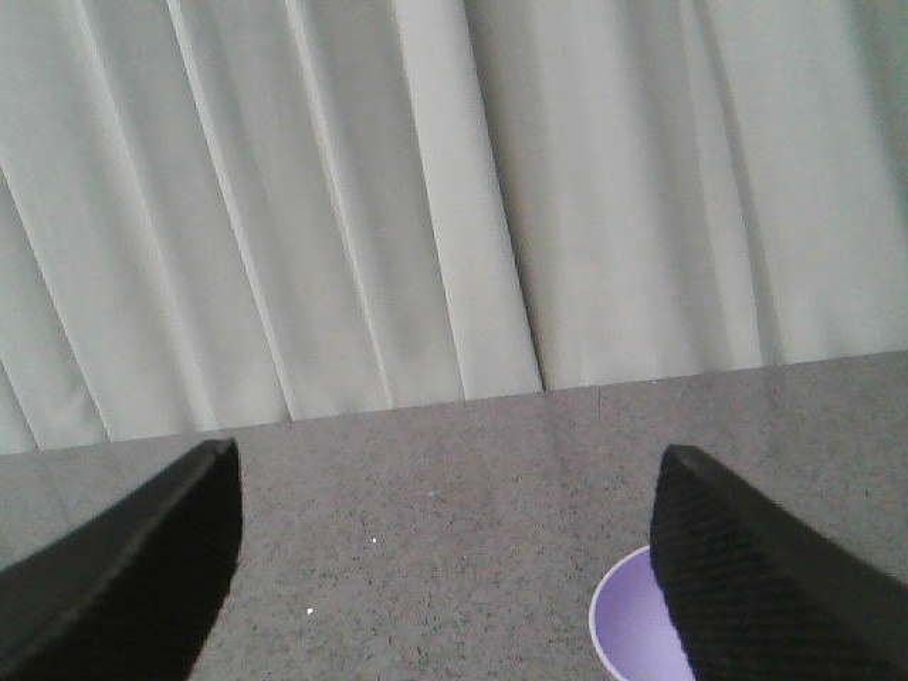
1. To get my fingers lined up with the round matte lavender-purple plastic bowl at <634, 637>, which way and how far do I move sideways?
Around 107 millimeters to the right.
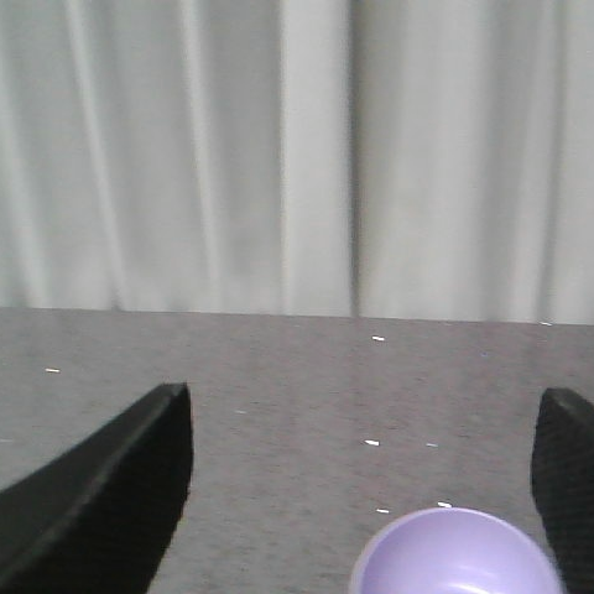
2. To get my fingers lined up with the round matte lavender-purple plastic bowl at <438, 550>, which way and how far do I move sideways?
Around 56 millimeters to the right.
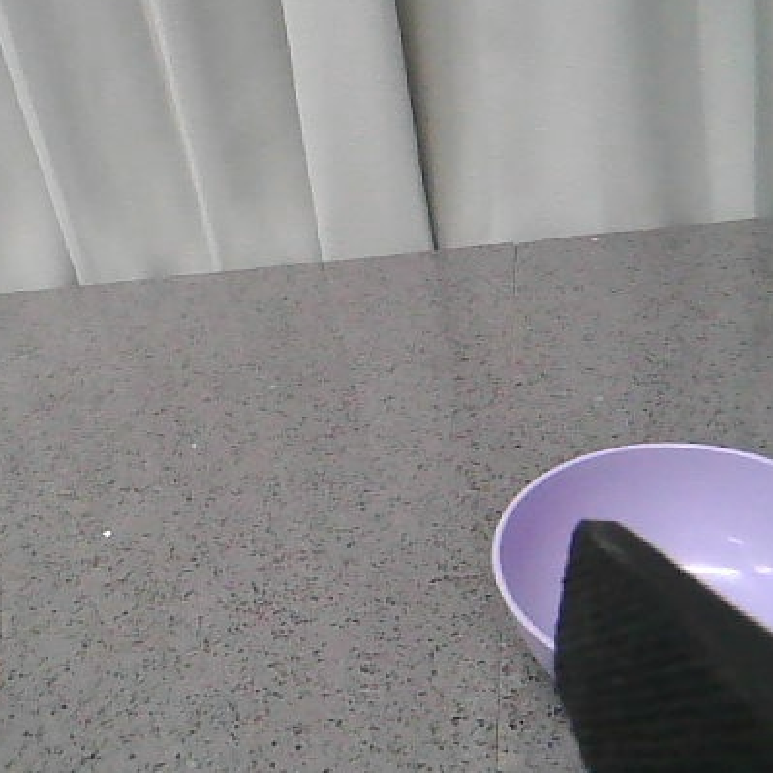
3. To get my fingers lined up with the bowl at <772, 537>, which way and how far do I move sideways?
Around 201 millimeters to the right.
